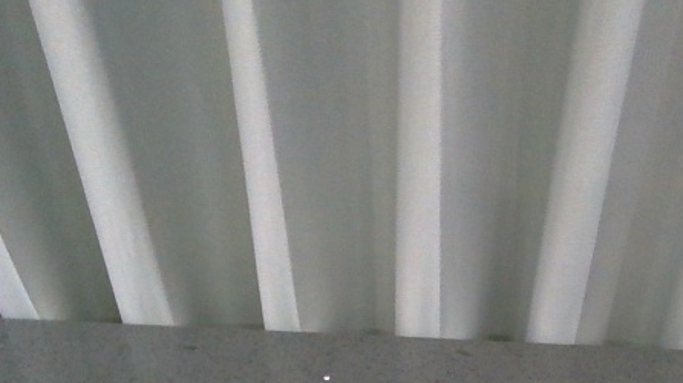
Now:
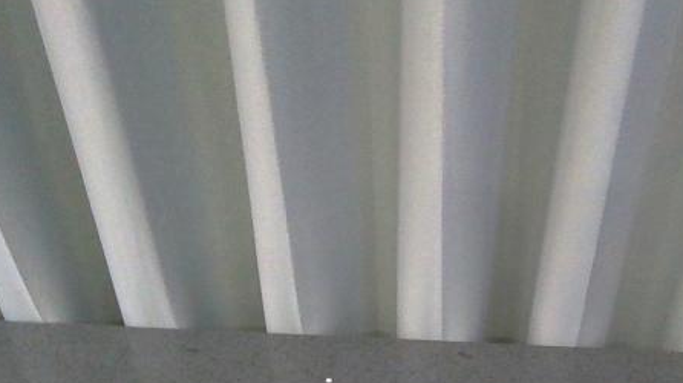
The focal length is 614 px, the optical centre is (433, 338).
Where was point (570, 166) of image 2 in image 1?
[568, 163]
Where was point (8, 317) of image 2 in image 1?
[5, 315]
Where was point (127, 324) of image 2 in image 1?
[125, 321]
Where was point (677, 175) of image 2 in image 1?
[676, 172]
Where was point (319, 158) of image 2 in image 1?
[317, 155]
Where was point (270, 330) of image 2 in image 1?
[268, 327]
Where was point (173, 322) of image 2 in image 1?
[171, 320]
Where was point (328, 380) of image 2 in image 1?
[326, 378]
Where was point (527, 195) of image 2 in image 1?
[526, 192]
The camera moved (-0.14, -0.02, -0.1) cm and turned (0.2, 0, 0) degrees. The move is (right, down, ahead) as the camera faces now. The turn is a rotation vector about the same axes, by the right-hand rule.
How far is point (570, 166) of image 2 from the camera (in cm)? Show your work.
Match in image 1: (568, 163)
Lens distortion: small
Corrected for the turn = (568, 163) rotated by (-0.2, 0, 0) degrees = (568, 165)
Disparity in x = 568 - 570 = -2 px, too small to triangulate
Depth by eye: about 56.5 cm
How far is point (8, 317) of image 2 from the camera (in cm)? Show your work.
Match in image 1: (5, 315)
Lens distortion: small
Corrected for the turn = (5, 315) rotated by (-0.2, 0, 0) degrees = (5, 317)
Disparity in x = 5 - 8 = -3 px, too small to triangulate
Depth by eye: about 68.3 cm
